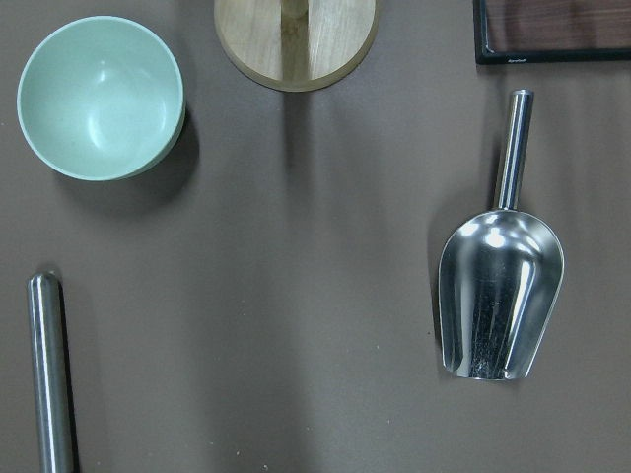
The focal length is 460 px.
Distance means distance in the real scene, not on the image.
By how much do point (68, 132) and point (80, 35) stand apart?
3.16 inches

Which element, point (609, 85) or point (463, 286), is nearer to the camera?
point (463, 286)

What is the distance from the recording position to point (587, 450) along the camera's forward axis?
385 mm

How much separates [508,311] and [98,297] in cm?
35.1

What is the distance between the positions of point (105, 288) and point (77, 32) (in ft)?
0.710

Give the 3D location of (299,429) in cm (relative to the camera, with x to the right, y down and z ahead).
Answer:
(-1.5, 16.8, 39.4)

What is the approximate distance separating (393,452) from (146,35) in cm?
40.2

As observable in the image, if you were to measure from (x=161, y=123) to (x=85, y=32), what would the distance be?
91 millimetres

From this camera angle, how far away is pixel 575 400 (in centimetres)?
38.8

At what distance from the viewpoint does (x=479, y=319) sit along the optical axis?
1.222 ft

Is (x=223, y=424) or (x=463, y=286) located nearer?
(x=463, y=286)

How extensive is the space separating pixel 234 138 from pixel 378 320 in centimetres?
20.7

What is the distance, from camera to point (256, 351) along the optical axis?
0.399m

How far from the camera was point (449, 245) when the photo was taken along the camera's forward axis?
14.28 inches

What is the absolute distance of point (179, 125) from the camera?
37.3 cm

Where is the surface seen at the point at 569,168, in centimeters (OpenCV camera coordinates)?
(22.2, -5.8, 40.0)

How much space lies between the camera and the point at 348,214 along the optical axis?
15.90 inches

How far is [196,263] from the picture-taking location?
1.330ft

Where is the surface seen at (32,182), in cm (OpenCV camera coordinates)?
(-25.9, -4.8, 41.5)

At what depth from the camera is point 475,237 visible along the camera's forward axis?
364 mm
